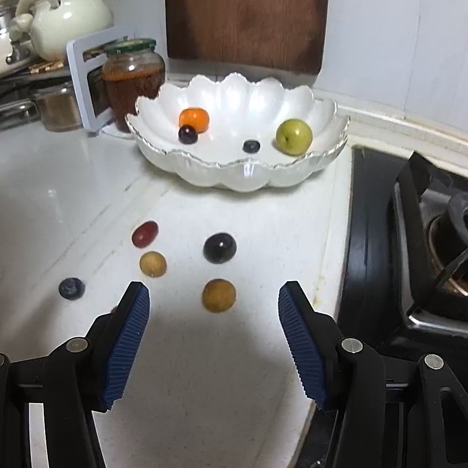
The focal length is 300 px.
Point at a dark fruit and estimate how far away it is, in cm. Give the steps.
Pixel: (218, 246)
Opposite edges: (204, 256), (234, 240)
Span in pixels = √((234 - 204)² + (256 - 240)²) = 34 px
Actual span ≈ 3.0 cm
Depth = focal length × actual span / span in pixels = 300 × 3.0 / 34 = 26.5 cm
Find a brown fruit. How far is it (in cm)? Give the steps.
Pixel: (218, 296)
Opposite edges: (202, 295), (236, 295)
Span in pixels = 236 - 202 = 34 px
Actual span ≈ 2.5 cm
Depth = focal length × actual span / span in pixels = 300 × 2.5 / 34 = 22.1 cm
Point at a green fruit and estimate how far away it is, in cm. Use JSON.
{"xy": [293, 133], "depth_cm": 35.7}
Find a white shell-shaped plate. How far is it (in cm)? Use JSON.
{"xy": [242, 110], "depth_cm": 47.1}
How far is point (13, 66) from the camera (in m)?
0.446
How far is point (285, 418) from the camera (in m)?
0.156
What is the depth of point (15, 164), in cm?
42.1
